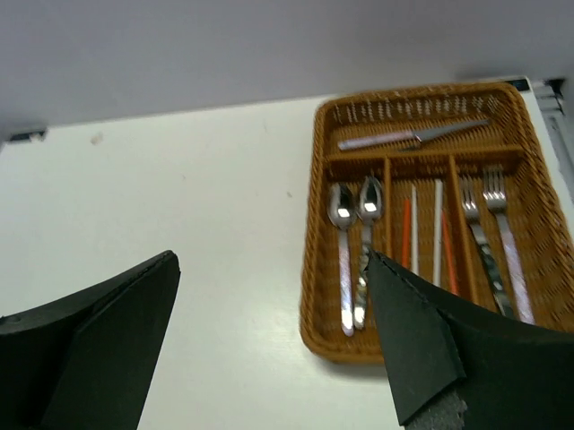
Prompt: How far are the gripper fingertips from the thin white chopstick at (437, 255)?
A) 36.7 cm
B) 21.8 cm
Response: A)

